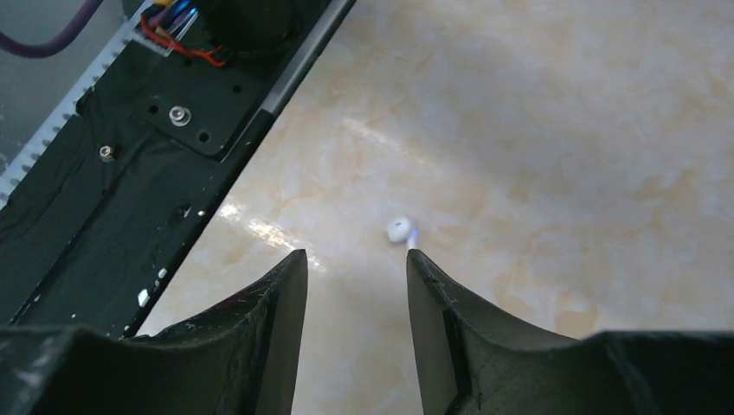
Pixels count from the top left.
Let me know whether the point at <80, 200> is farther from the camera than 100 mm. Yep.
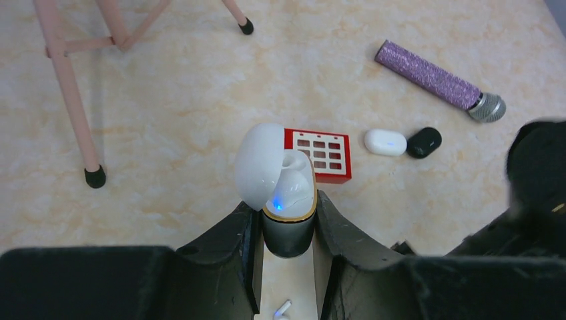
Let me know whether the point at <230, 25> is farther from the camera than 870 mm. Nope.
